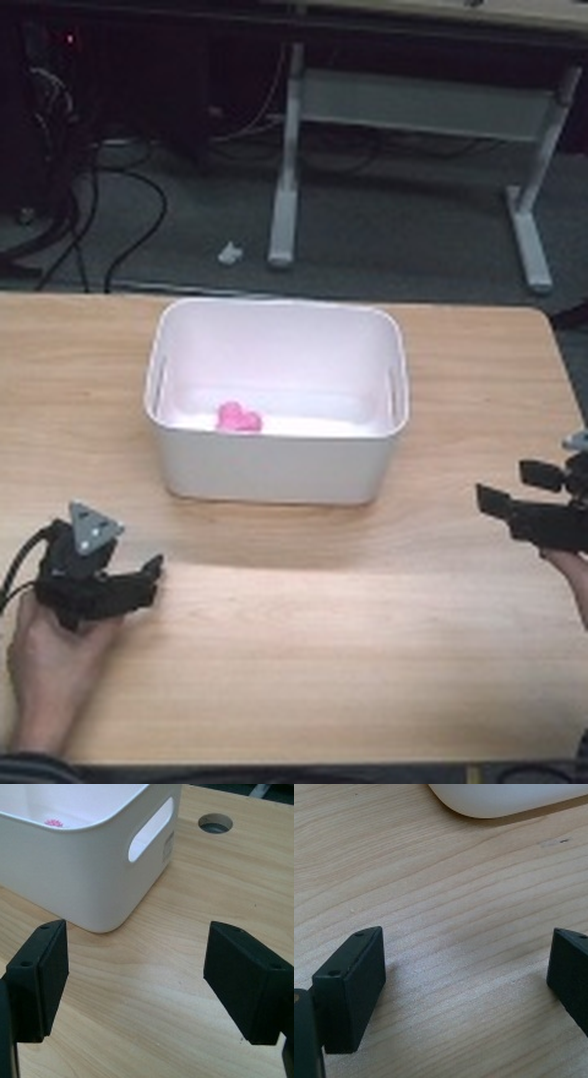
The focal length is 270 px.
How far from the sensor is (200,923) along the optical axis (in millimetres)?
311

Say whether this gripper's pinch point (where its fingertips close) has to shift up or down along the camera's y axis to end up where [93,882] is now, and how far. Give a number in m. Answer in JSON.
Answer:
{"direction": "up", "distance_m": 0.047}

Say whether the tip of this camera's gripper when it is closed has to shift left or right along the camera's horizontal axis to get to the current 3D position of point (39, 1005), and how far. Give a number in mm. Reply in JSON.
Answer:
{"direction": "left", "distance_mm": 25}

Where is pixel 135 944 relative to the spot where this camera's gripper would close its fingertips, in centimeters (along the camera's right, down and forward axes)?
(-0.9, 0.9, 18.2)

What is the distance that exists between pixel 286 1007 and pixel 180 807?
41.8 centimetres

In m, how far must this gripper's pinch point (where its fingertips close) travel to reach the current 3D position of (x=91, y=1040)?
0.165

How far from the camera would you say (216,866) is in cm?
35.9

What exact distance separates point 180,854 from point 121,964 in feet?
0.601

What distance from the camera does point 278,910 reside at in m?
0.321

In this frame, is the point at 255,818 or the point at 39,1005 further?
the point at 255,818

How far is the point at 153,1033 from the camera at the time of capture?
245 millimetres

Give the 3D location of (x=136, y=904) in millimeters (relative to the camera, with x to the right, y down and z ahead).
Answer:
(-13, -30, 306)

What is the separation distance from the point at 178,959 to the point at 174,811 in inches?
6.06

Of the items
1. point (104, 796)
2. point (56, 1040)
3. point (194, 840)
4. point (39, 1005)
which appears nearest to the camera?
point (39, 1005)

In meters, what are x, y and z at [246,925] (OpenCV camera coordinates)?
(0.109, -0.006, 0.309)

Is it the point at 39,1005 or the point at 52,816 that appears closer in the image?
the point at 39,1005

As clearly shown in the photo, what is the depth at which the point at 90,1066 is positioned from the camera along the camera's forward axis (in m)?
0.228

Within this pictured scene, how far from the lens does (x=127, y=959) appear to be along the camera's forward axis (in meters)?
0.285

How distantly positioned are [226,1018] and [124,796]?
0.286 m

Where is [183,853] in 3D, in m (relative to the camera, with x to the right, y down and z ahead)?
(0.048, -0.107, 0.375)

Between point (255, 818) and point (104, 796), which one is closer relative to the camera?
point (104, 796)

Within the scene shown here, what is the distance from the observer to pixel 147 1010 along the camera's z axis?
0.840 ft

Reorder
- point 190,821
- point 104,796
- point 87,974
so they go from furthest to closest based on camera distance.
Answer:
point 190,821 > point 104,796 > point 87,974

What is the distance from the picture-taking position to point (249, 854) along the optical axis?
0.372m

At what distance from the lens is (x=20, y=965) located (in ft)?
0.224

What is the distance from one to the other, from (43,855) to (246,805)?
35.4cm

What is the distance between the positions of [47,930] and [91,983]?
0.618 feet
